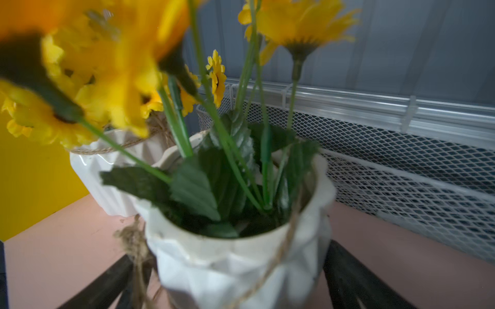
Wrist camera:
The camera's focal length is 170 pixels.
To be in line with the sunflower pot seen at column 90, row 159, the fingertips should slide 0.117 m to the left.
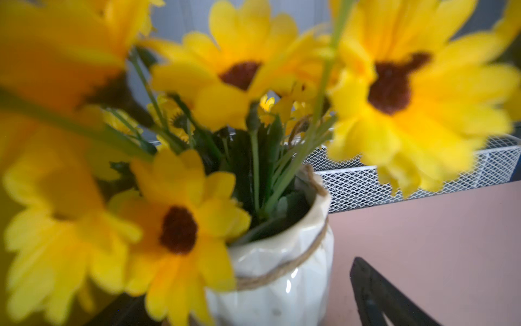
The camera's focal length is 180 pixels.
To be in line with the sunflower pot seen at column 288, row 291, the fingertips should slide 0.011 m to the right.
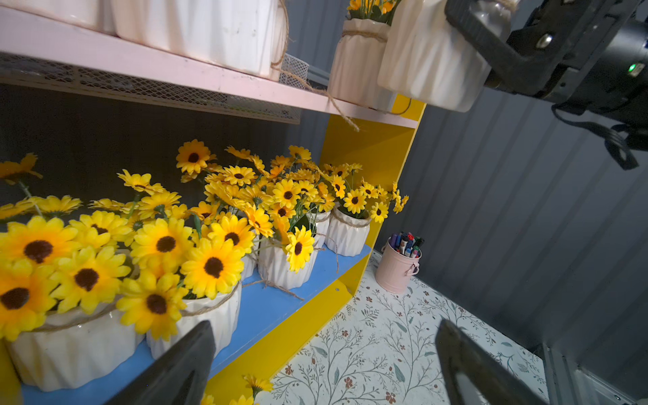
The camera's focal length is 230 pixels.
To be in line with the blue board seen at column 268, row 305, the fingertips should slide 0.077 m to the left.
